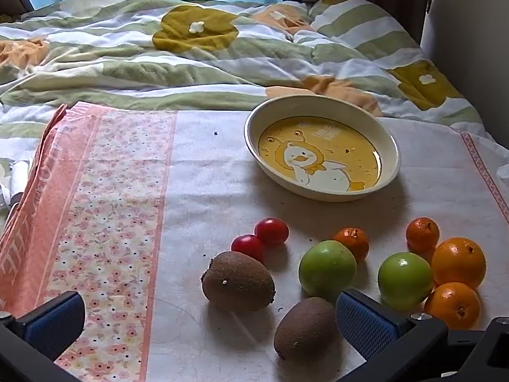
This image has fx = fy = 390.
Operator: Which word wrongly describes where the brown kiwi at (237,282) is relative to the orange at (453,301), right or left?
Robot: right
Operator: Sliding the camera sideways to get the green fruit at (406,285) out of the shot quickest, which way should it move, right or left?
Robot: left
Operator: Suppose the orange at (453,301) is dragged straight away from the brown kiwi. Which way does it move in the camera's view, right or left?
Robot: right
